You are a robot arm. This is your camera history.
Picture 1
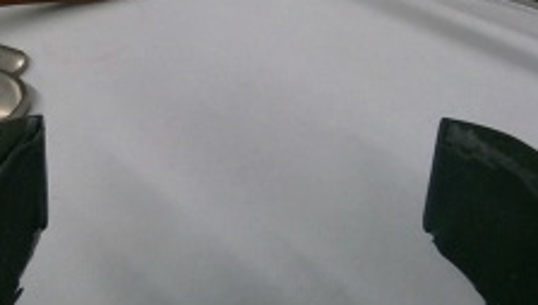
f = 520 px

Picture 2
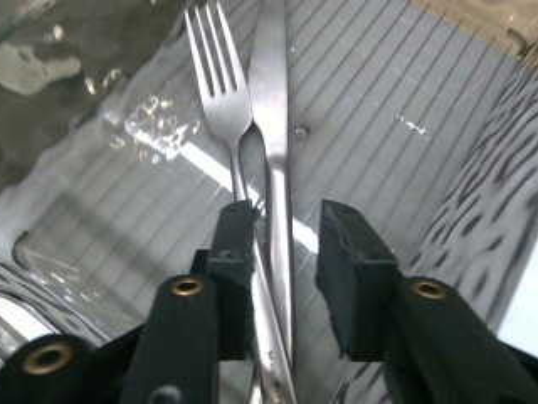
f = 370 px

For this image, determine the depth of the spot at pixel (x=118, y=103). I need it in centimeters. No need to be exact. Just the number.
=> 18
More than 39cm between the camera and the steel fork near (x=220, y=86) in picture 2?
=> no
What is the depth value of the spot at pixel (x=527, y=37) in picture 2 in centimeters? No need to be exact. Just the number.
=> 21
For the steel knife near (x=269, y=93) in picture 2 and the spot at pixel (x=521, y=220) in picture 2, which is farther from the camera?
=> steel knife near (x=269, y=93) in picture 2
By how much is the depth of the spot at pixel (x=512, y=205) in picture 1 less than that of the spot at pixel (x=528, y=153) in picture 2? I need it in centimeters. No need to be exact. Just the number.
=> 5
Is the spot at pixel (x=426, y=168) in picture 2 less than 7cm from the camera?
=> no
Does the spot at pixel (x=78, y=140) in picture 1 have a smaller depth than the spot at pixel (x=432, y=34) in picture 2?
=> yes
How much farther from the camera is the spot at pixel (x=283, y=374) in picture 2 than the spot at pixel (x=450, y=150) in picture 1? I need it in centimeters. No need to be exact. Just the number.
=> 6
